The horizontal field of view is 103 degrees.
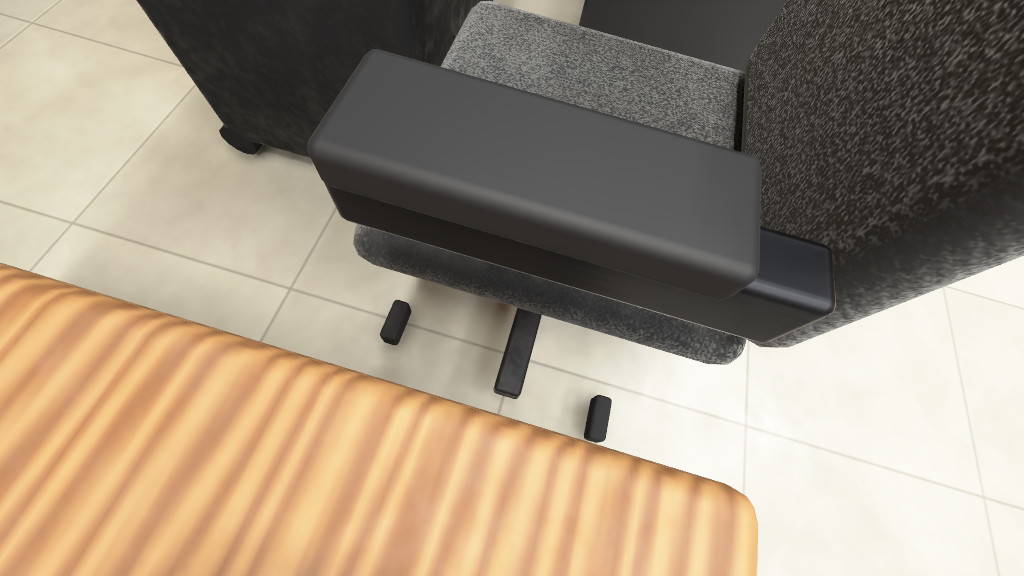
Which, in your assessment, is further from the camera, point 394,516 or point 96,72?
point 96,72

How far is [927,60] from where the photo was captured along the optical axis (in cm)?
31.9

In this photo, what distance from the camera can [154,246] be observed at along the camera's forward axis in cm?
106.7

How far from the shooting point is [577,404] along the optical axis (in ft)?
3.303

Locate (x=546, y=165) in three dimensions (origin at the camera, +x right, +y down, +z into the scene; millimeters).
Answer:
(21, -74, 250)

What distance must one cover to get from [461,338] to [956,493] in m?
1.272

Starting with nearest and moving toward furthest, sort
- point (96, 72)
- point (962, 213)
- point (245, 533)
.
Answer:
point (245, 533), point (962, 213), point (96, 72)

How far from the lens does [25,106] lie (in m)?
1.204

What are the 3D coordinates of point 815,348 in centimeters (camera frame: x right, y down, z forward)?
(83.3, 16.6, 113.1)

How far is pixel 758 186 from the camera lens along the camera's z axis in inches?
10.29

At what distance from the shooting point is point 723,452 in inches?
39.13

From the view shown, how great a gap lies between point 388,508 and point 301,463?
0.054 meters

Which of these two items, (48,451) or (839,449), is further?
(839,449)

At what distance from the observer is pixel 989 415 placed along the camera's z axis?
1.100 m

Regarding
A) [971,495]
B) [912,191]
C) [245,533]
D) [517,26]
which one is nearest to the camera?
[245,533]

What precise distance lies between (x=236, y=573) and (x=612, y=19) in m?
1.515

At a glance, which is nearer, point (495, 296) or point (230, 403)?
point (230, 403)

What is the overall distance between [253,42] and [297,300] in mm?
569

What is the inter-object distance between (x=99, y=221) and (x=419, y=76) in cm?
130.4

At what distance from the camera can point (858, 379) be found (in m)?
1.106

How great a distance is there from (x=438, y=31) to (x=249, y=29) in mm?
365

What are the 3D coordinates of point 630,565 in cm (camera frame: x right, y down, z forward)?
(6.4, 14.9, 22.1)

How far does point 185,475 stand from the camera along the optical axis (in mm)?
218
